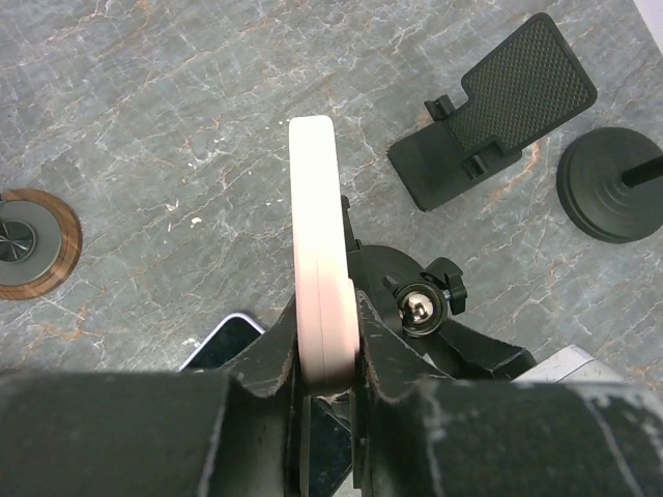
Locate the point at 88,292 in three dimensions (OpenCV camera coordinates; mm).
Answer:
(-209, 35, 338)

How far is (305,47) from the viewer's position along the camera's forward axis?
38.5cm

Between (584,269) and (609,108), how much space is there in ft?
0.552

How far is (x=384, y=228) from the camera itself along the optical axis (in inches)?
14.45

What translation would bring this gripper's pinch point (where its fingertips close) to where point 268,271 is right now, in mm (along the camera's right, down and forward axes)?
(-58, 0, 204)

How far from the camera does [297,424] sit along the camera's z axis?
0.078 metres

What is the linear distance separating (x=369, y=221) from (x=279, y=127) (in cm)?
11.9

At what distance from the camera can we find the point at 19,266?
0.327 m

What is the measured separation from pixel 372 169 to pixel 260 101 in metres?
0.121

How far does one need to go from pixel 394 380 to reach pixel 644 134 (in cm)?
46.7

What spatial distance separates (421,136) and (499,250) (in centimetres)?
12.8

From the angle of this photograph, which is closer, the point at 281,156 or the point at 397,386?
the point at 397,386

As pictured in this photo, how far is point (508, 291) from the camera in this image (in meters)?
0.369

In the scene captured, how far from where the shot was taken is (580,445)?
0.031 meters

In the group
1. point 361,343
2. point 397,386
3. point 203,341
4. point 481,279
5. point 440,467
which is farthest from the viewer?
point 481,279

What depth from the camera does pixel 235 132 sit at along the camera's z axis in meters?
0.368

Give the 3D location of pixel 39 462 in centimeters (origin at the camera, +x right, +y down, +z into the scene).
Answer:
(-2.2, 1.6, 3.0)

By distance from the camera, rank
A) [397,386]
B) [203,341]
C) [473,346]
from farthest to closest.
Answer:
[203,341] > [473,346] > [397,386]

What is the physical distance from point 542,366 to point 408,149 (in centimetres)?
26.8

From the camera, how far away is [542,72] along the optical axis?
259 mm

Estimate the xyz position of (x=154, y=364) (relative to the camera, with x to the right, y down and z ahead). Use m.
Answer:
(-0.151, 0.095, 0.335)

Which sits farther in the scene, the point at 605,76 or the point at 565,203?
the point at 605,76

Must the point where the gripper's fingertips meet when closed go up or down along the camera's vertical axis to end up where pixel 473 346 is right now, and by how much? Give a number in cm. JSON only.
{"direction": "down", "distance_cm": 2.9}

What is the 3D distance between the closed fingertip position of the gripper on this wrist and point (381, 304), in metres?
0.075

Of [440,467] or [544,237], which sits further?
[544,237]

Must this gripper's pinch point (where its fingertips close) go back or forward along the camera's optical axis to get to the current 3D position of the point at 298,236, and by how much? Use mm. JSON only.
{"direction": "back", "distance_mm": 55}

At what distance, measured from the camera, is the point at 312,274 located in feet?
0.307
